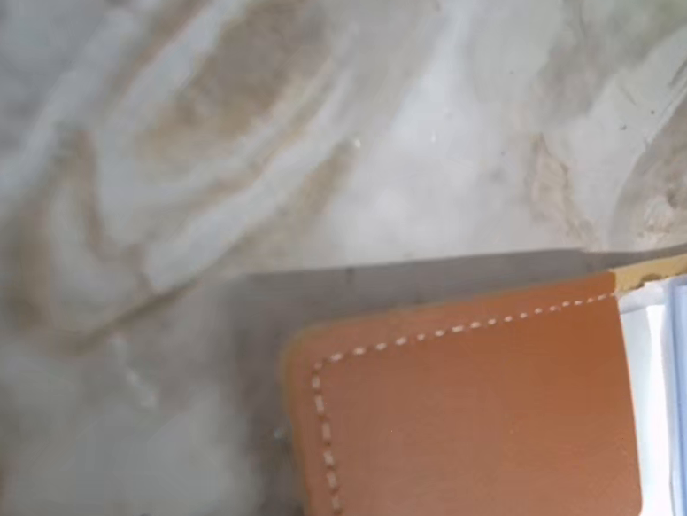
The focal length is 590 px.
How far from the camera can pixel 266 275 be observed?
86 millimetres

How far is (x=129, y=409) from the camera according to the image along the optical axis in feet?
0.264

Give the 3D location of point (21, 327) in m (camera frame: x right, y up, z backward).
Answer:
(-0.033, -0.008, -0.078)

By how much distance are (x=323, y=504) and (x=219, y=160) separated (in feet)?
0.139

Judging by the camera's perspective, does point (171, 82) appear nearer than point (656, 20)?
Yes

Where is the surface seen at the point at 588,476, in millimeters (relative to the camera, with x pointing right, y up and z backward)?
(40, -33, -89)

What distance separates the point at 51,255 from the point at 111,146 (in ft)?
0.044

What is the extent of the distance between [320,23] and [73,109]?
3.1 cm

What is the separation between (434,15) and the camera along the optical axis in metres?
0.097

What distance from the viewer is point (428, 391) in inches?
3.18

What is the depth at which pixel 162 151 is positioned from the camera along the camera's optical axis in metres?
0.084

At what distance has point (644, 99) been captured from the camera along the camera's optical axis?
110 mm

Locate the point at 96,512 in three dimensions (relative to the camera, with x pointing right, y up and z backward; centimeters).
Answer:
(-2.8, -2.9, -7.8)

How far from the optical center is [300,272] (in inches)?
3.45

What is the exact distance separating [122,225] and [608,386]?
0.237ft

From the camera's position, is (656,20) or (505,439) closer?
(505,439)

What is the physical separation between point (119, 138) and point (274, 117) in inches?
0.70

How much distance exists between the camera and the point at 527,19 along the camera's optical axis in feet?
0.335

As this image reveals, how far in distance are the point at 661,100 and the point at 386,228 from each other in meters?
0.064

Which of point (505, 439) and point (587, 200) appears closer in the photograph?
point (505, 439)

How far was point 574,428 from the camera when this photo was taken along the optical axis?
0.089 metres
